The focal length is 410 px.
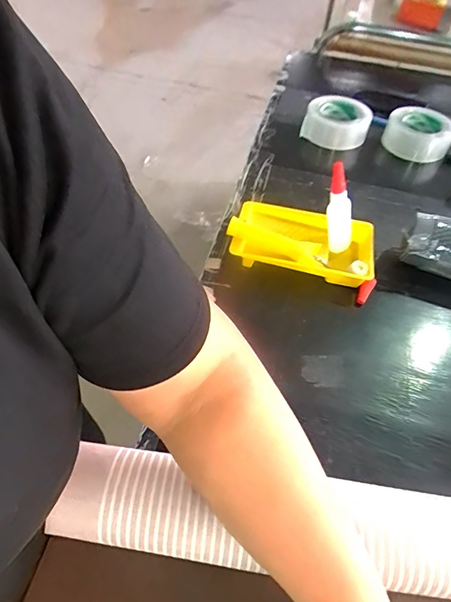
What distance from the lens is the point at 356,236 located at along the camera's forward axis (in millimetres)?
632

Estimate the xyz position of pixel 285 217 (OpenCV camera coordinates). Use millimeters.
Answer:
(99, -137, 664)

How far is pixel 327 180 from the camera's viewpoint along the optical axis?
0.734m

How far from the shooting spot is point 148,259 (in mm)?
224

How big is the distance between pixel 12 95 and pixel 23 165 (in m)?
0.026

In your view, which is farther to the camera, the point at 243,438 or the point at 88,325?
the point at 243,438

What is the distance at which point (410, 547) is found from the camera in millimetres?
314

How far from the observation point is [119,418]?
1.645 feet

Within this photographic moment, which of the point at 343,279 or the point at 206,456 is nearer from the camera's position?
the point at 206,456

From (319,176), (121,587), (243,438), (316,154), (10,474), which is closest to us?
(10,474)

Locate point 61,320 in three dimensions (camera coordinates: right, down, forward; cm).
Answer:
(-8.1, 1.0, 20.0)

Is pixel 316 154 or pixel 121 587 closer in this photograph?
pixel 121 587

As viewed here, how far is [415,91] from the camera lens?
94.9 centimetres

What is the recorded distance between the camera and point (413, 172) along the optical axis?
2.665 ft

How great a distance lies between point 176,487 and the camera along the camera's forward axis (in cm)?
33.6

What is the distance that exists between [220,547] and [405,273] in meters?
0.470

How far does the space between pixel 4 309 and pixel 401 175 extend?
840 mm

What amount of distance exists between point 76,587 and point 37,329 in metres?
0.263

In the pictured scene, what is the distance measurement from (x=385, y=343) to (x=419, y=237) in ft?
0.514

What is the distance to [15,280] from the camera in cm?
17.3

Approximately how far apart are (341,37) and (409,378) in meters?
1.156

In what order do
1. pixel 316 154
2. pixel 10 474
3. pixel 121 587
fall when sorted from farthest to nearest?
pixel 316 154, pixel 121 587, pixel 10 474

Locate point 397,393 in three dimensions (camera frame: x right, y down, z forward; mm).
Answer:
(207, 111, 486)
